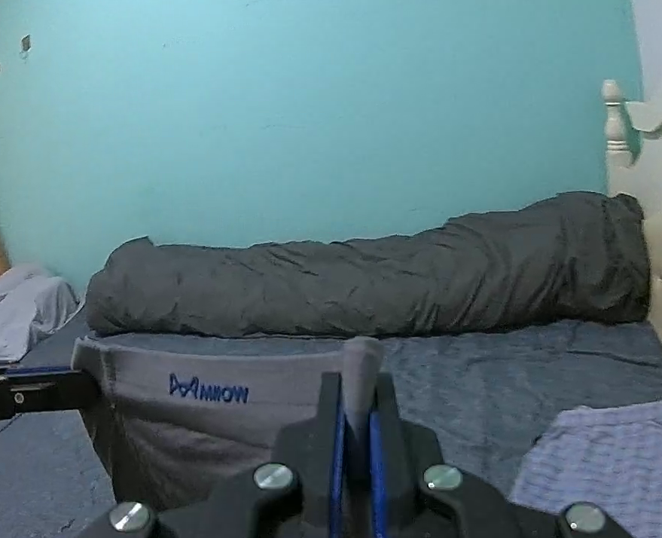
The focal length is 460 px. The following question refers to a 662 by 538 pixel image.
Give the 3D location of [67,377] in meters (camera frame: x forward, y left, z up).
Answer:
(0.190, 0.124, -0.050)

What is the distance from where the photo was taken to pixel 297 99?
4.180ft

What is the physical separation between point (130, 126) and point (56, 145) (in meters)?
0.41

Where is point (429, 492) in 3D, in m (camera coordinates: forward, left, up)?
(0.078, -0.018, -0.041)

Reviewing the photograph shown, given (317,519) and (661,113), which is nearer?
(317,519)

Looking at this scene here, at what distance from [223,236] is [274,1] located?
75.5 cm

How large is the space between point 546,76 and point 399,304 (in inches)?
28.00

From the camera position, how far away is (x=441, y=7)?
1.07 m

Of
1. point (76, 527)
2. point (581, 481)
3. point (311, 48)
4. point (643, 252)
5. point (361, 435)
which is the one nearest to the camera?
point (361, 435)

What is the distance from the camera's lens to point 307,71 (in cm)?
123.7

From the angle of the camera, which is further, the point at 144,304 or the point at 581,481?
the point at 144,304

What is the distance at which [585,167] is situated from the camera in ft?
3.63

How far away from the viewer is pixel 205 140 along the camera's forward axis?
139.8cm

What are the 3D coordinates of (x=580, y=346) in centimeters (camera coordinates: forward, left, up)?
(88.8, -53.1, -16.6)

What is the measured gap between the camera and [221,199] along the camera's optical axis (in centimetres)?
145.3

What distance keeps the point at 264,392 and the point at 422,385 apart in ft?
2.77

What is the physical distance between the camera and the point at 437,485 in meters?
0.08

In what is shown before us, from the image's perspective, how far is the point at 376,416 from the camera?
10.4 cm

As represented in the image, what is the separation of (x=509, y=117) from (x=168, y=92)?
104.3cm

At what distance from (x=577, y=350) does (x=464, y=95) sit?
70.7cm

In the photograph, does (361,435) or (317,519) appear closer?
(317,519)

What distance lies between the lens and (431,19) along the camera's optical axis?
42.83 inches

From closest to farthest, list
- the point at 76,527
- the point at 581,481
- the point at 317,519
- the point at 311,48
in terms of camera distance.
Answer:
1. the point at 317,519
2. the point at 581,481
3. the point at 76,527
4. the point at 311,48
